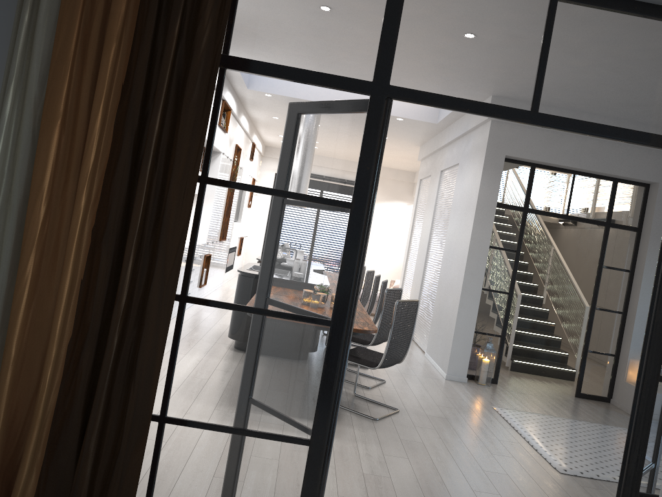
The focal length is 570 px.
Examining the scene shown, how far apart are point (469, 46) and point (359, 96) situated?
0.53 metres

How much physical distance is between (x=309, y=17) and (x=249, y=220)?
2.96 ft

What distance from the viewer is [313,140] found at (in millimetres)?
2457

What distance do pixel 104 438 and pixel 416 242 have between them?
8.38 metres

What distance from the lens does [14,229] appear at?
2127 mm

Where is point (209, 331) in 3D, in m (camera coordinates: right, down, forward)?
(-0.52, 0.42, 2.45)

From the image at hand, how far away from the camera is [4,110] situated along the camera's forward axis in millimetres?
2088

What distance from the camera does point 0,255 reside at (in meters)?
2.13

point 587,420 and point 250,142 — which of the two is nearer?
point 250,142

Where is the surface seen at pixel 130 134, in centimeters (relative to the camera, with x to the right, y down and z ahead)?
(-74, -36, 211)

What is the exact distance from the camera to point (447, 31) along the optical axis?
2.47 m

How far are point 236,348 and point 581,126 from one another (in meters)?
1.77

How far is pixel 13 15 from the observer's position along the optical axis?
7.18 feet

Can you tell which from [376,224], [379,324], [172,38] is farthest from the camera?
[376,224]

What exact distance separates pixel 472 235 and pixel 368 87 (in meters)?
4.55

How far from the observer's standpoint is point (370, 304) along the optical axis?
7.27 m

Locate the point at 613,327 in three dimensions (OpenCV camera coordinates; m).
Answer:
(3.44, 1.14, 6.97)

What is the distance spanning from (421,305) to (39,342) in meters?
7.22

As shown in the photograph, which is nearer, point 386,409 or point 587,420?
point 386,409

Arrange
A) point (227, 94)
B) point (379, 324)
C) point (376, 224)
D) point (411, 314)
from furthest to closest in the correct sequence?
point (376, 224) > point (379, 324) > point (411, 314) > point (227, 94)

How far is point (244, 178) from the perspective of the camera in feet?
8.03

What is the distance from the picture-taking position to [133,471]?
2.01 meters

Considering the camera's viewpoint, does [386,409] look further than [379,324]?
No
